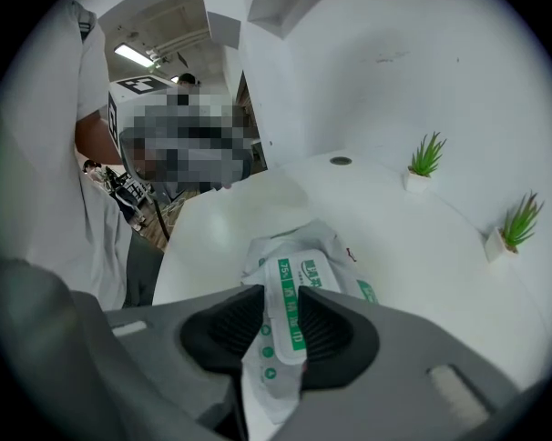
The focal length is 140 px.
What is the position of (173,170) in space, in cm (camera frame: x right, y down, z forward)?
(-8.5, -4.1, 9.5)

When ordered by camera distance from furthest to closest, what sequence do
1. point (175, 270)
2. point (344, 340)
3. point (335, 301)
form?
point (175, 270), point (335, 301), point (344, 340)

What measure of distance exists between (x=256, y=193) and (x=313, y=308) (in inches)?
11.97

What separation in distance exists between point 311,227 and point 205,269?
0.598 feet

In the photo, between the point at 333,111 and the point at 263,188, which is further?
the point at 333,111

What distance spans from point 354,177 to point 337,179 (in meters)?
0.05

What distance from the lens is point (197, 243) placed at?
260 millimetres

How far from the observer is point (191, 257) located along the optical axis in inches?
9.26

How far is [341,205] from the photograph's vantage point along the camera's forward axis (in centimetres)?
24.9

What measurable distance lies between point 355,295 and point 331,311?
65 mm

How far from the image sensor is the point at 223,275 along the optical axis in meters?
0.20

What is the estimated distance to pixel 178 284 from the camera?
0.646ft

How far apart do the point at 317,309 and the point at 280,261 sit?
0.230 feet

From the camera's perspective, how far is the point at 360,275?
0.12m

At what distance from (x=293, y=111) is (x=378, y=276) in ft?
2.95

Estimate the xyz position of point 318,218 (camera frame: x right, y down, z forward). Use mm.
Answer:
(75, -3, 238)

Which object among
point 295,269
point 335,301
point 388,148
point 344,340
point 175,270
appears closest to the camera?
point 344,340

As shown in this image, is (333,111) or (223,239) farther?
(333,111)

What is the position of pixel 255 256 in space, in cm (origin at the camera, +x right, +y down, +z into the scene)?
(-2.6, 4.6, 16.9)

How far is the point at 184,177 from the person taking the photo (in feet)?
0.33

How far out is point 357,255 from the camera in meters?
0.17

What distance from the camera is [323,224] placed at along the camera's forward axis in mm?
176
